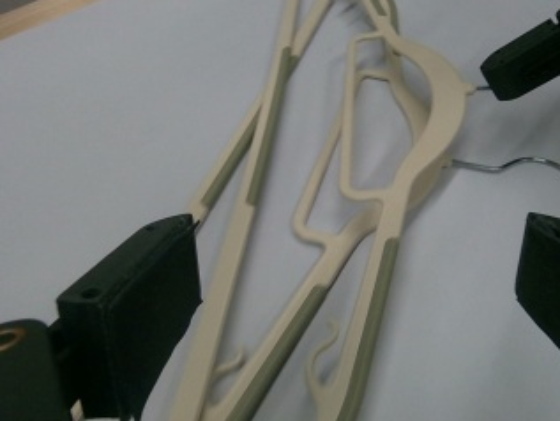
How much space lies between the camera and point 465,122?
9.49 inches

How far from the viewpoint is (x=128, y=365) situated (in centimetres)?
7.0

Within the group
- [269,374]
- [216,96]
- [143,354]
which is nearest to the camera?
[143,354]

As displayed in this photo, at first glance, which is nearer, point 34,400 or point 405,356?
point 34,400

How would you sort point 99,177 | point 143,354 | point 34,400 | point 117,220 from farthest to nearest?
point 99,177, point 117,220, point 143,354, point 34,400

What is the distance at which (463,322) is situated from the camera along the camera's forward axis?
0.164 m

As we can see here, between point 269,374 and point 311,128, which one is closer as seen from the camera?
point 269,374

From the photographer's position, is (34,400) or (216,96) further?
(216,96)

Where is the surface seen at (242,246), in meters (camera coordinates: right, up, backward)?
(-0.018, -0.018, -0.198)

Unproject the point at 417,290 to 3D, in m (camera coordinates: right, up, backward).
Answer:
(0.065, -0.038, -0.176)

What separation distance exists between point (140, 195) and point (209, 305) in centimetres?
8.2

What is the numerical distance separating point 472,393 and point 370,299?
0.183 ft

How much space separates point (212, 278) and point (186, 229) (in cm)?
10.2

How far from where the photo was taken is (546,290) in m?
0.081

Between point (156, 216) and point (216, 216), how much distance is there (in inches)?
1.29

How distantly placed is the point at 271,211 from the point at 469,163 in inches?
4.74

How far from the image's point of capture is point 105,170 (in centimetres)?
23.8

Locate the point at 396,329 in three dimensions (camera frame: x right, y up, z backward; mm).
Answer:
(52, -53, -166)

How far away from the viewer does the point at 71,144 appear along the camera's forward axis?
0.835ft

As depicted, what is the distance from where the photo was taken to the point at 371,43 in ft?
0.998

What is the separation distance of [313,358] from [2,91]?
29.0cm

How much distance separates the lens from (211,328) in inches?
6.85

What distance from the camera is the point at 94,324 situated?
0.064 m
